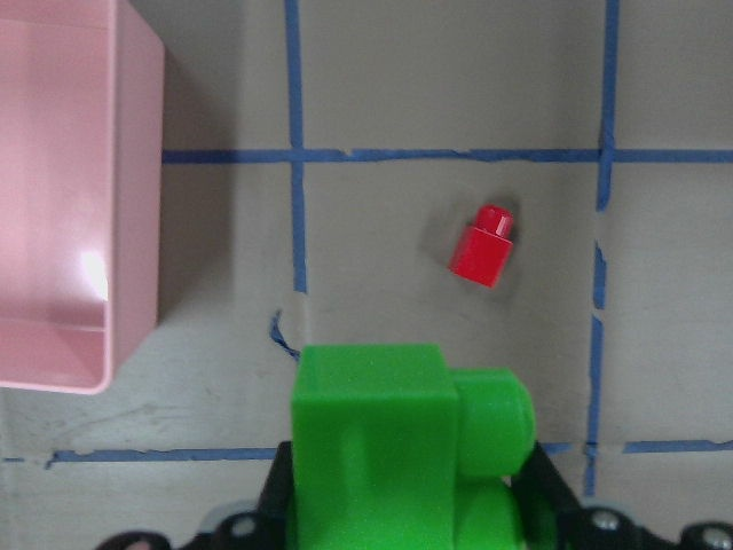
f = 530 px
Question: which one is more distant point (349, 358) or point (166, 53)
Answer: point (166, 53)

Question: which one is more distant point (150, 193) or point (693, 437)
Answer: point (693, 437)

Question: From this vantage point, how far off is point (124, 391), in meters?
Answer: 0.424

